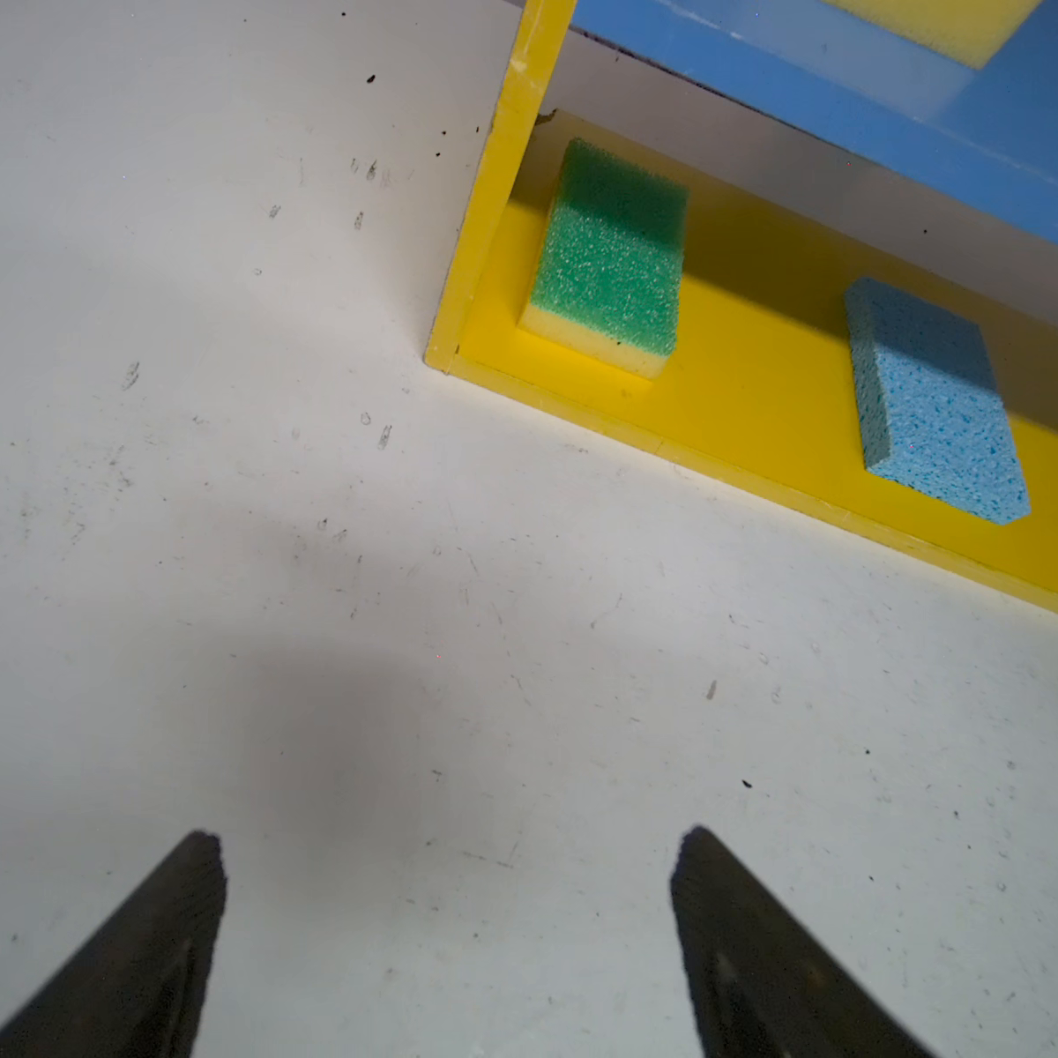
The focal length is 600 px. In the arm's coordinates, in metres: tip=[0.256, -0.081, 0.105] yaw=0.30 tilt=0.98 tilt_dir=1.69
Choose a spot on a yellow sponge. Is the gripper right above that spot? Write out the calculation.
Yellow sponge: at (962, 41)
Going straight down, the gripper lands at: (362, 853)
Offset right in the image ≈ 0.130 m
Offset up in the image ≈ 0.183 m
Image right, in the arm's axes = (cos(yaw), sin(yaw)) = (cos(0.30), sin(0.30)) = (0.955, 0.296)
Image up, in the arm's axes = (-sin(yaw), cos(yaw)) = (-0.296, 0.955)
Move = offset right × image right + offset up × image up = 0.130 × (0.955, 0.296) + 0.183 × (-0.296, 0.955) = (0.070, 0.213) m
New position = tip + move = (0.256, -0.081) + (0.070, 0.213) = (0.326, 0.132) m
Length of the move = √(0.070² + 0.213²) = 0.224 m
Lined up (within 0.02 m)? 0.224 ≥ 0.02, so no
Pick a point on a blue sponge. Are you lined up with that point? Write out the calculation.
Blue sponge: at (933, 413)
Going straight down, the gripper lands at: (362, 853)
Offset right in the image ≈ 0.262 m
Offset up in the image ≈ 0.177 m
Image right, in the arm's axes = (cos(yaw), sin(yaw)) = (cos(0.30), sin(0.30)) = (0.955, 0.296)
Image up, in the arm's axes = (-sin(yaw), cos(yaw)) = (-0.296, 0.955)
Move = offset right × image right + offset up × image up = 0.262 × (0.955, 0.296) + 0.177 × (-0.296, 0.955) = (0.198, 0.247) m
New position = tip + move = (0.256, -0.081) + (0.198, 0.247) = (0.454, 0.166) m
Length of the move = √(0.198² + 0.247²) = 0.317 m
Lined up (within 0.02 m)? 0.317 ≥ 0.02, so no
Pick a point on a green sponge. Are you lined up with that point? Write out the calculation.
Green sponge: at (609, 273)
Going straight down, the gripper lands at: (362, 853)
Offset right in the image ≈ 0.092 m
Offset up in the image ≈ 0.216 m
Image right, in the arm's axes = (cos(yaw), sin(yaw)) = (cos(0.30), sin(0.30)) = (0.955, 0.296)
Image up, in the arm's axes = (-sin(yaw), cos(yaw)) = (-0.296, 0.955)
Move = offset right × image right + offset up × image up = 0.092 × (0.955, 0.296) + 0.216 × (-0.296, 0.955) = (0.024, 0.234) m
New position = tip + move = (0.256, -0.081) + (0.024, 0.234) = (0.280, 0.153) m
Length of the move = √(0.024² + 0.234²) = 0.235 m
Lined up (within 0.02 m)? 0.235 ≥ 0.02, so no
